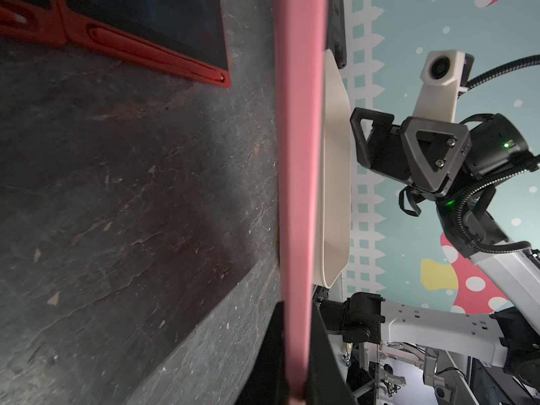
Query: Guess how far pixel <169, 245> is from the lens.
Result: 198mm
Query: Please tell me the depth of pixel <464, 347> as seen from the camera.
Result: 360mm
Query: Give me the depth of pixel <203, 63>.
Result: 228mm
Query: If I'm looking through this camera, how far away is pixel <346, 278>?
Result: 858mm
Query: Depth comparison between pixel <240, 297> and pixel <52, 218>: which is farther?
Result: pixel <240, 297>
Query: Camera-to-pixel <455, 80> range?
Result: 224mm
